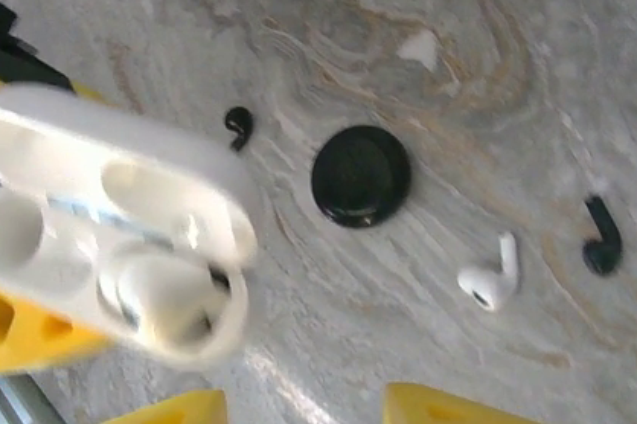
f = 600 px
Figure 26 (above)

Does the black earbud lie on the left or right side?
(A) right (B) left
A
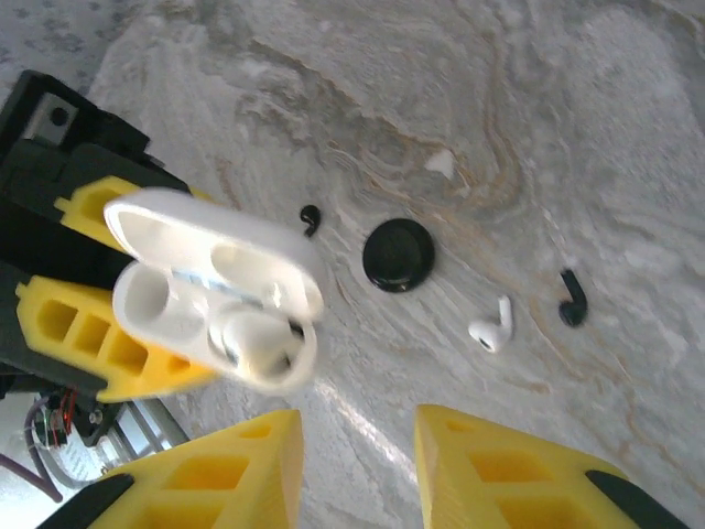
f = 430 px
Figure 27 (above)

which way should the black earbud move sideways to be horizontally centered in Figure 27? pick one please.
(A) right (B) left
B
